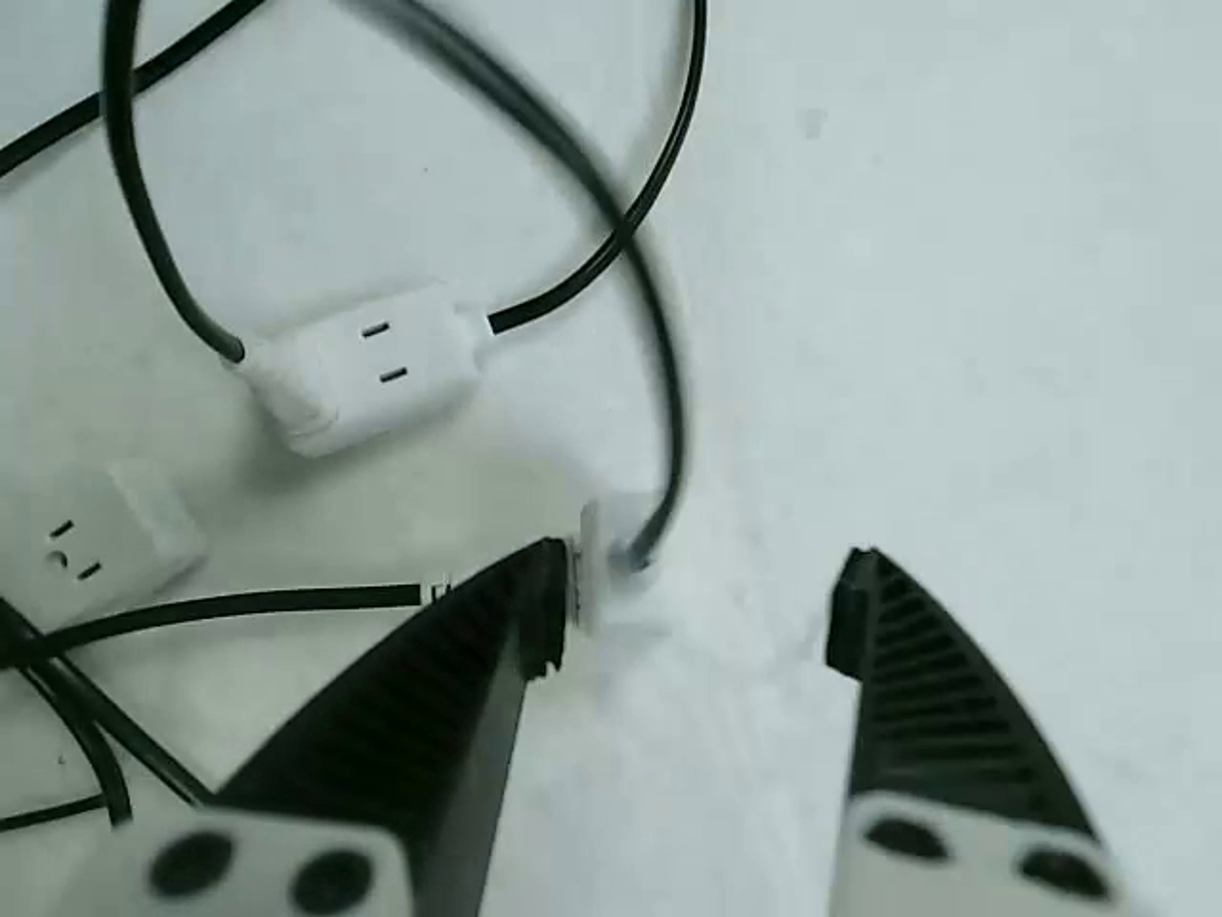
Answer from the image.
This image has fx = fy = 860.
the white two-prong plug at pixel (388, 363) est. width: 2.8 centimetres.
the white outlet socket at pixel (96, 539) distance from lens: 19.7 centimetres.
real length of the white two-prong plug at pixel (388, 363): 5.8 centimetres.
